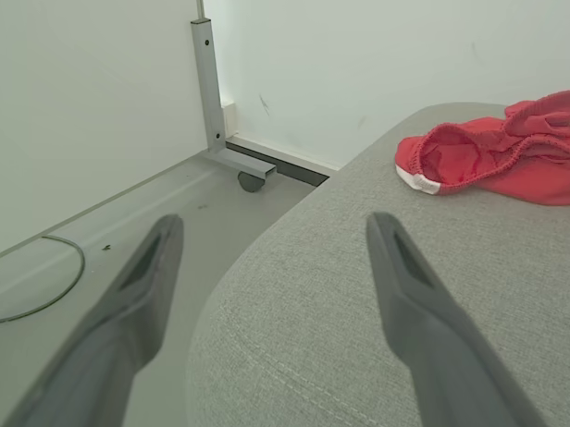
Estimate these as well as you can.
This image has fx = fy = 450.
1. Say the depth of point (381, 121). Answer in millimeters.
906
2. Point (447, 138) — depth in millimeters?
400
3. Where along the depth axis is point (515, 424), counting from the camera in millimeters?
61
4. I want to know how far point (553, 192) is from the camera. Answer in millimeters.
367
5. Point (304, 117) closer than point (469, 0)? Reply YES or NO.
NO
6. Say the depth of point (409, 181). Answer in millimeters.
412
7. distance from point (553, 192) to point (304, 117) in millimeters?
702
